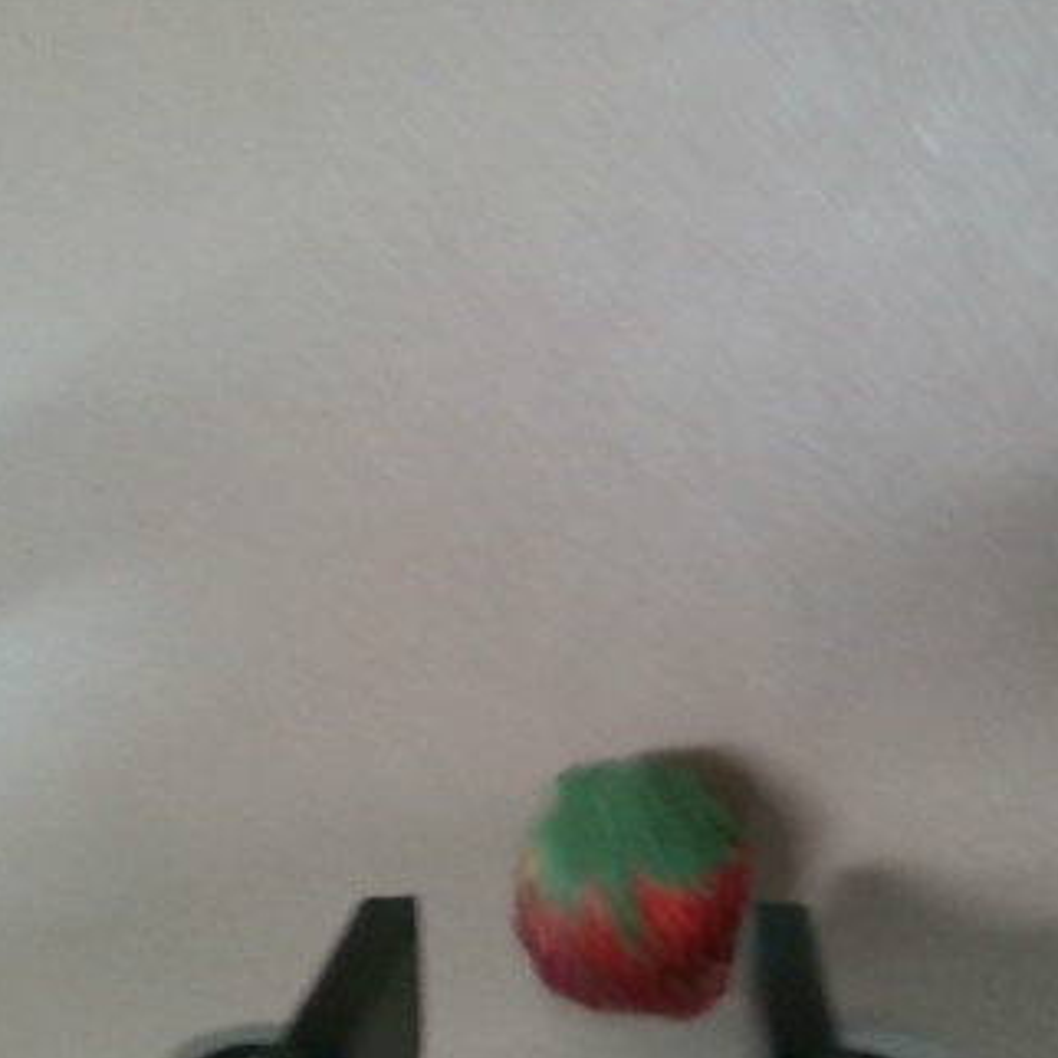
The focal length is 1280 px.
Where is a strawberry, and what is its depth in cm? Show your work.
Position in the image: (632, 875)
Opposite edges: (603, 1011), (660, 761)
Span in pixels = sqrt((660 - 603)**2 + (1011 - 761)**2) = 256 px
Real span ~ 3.3 cm
Distance = focal length * real span / span in pixels = 1280 * 3.3 / 256 = 16.5 cm
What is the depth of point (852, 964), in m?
0.175
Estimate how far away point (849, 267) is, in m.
0.162
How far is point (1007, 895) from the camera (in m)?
0.165
